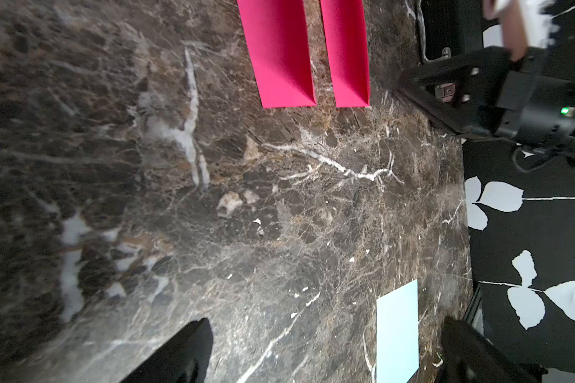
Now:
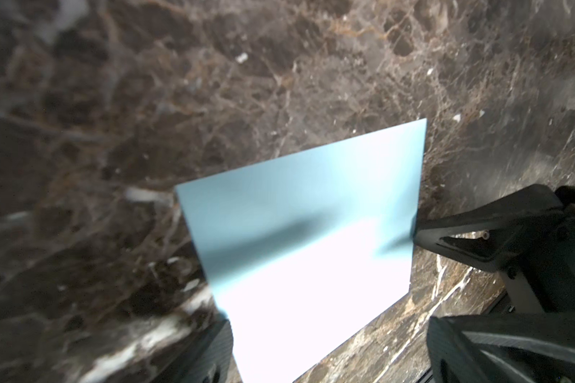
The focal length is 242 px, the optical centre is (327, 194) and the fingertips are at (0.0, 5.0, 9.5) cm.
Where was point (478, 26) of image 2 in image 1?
[350, 212]
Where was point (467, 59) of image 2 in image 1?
[349, 229]
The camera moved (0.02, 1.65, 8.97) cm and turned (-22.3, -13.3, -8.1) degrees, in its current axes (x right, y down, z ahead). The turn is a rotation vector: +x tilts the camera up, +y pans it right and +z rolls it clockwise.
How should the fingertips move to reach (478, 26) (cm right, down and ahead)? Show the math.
In image 1: (350, 212)
Lens distortion: small, but non-square pixels can throw off triangulation
Depth ≈ 12.7 cm
Right of the camera ≈ 7.9 cm
Down from the camera ≈ -8.3 cm
From the fingertips = (right, down, depth) − fingertips = (7.9, -8.3, 12.7) − (0.0, 5.0, 9.5) = (7.9, -13.3, 3.2) cm
Between the fingers? no
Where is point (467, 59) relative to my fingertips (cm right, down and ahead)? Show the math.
In image 1: (349, 229)
Lens distortion: small, but non-square pixels can throw off triangulation
Depth ≈ 13.1 cm
Right of the camera ≈ 7.6 cm
Down from the camera ≈ -6.8 cm
From the fingertips = (right, down, depth) − fingertips = (7.6, -6.8, 13.1) − (0.0, 5.0, 9.5) = (7.6, -11.8, 3.6) cm
Between the fingers? no
